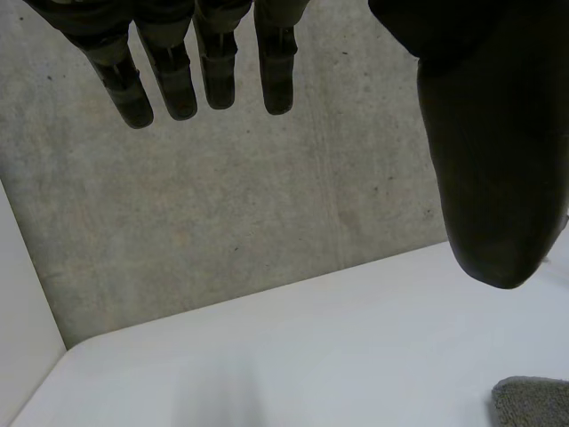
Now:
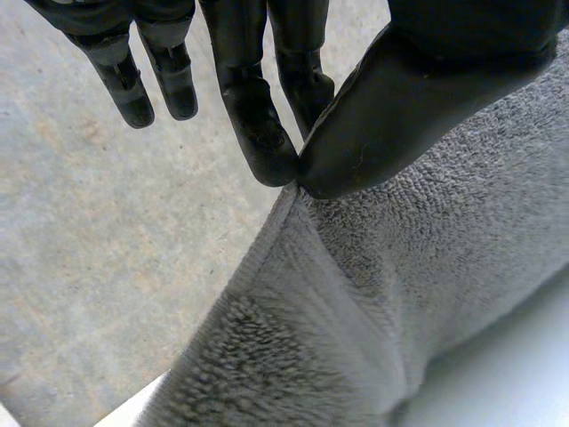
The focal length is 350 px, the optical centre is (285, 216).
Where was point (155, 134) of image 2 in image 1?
[229, 113]
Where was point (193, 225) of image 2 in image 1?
[234, 204]
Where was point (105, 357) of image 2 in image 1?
[127, 285]
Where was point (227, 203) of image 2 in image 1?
[271, 194]
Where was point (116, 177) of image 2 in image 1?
[183, 140]
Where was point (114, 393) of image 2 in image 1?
[125, 316]
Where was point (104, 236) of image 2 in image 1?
[158, 187]
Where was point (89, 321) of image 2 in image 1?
[124, 252]
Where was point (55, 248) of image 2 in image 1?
[116, 184]
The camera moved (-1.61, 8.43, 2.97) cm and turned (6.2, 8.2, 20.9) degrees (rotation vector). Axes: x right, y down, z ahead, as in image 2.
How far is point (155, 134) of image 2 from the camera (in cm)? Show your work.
In image 1: (229, 113)
Lens distortion: small
Corrected for the turn = (229, 113) rotated by (-6.2, -8.2, -20.9) degrees = (152, 185)
Disparity in y = 185 - 134 = 51 px
Pixels from centre = 185 - 216 = -31 px
Depth = (focal length · move down - pixels from centre · move ahead) / disparity = (350 · 8.43 - (-31) · 2.97) / 51 = (2950.5 - (-92.07)) / 51 = 3042.57 / 51 = 59.7 cm
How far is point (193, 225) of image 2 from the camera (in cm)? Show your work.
In image 1: (234, 204)
Lens distortion: small
Corrected for the turn = (234, 204) rotated by (-6.2, -8.2, -20.9) degrees = (188, 270)
Disparity in y = 270 - 225 = 45 px
Pixels from centre = 270 - 216 = 54 px
Depth = (focal length · move down - pixels from centre · move ahead) / disparity = (350 · 8.43 - 54 · 2.97) / 45 = (2950.5 - 160.38) / 45 = 2790.12 / 45 = 62.0 cm
